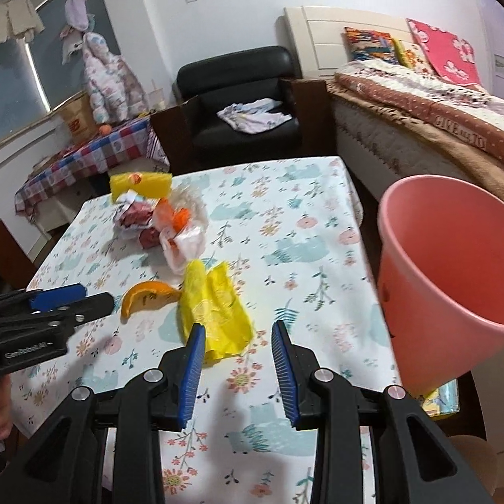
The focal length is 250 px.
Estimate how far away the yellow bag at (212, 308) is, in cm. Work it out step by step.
Actual size: about 5.0 cm
Edge pixels: (181, 321), (238, 298)
Apparent size = sqrt((238 - 181)^2 + (321 - 298)^2) = 61 px
Depth = focal length * actual size / apparent size = 250 * 5.0 / 61 = 20.5 cm
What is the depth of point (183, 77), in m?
1.317
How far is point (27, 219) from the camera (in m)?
1.423
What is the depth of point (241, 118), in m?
1.099
